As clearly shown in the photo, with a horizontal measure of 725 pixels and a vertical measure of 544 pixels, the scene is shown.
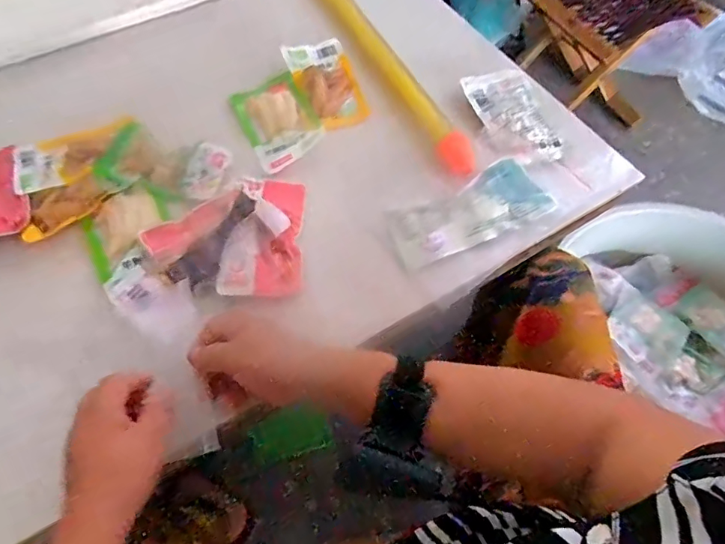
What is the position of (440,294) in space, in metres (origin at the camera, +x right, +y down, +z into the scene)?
(0.075, 0.021, 0.452)

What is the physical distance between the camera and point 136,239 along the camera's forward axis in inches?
18.21

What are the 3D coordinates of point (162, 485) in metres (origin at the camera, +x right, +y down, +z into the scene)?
(-0.130, 0.138, 0.302)

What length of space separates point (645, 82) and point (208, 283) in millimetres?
1276

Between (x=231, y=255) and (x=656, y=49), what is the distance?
1200 mm

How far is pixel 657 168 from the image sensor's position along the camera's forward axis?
1242mm

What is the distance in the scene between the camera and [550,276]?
472 mm

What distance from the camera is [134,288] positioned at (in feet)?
1.42

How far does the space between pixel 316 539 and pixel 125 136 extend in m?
0.45

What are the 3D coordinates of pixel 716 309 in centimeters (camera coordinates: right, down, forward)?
(62.3, 6.5, 82.0)

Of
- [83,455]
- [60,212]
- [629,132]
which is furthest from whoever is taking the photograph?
[629,132]

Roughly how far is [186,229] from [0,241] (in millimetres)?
182

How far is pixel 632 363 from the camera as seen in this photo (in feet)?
2.52

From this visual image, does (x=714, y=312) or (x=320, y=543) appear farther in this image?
(x=714, y=312)

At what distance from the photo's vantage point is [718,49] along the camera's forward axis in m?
1.28

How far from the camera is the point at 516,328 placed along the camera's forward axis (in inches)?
17.86

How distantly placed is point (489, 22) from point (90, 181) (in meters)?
0.98

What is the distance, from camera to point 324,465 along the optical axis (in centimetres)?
32.9

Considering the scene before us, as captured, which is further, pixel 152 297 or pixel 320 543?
pixel 152 297

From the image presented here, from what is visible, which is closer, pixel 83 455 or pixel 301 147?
pixel 83 455

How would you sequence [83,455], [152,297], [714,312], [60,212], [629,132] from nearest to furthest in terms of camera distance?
[83,455] → [152,297] → [60,212] → [714,312] → [629,132]

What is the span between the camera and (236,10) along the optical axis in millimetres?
702

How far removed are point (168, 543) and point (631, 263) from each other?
2.762ft
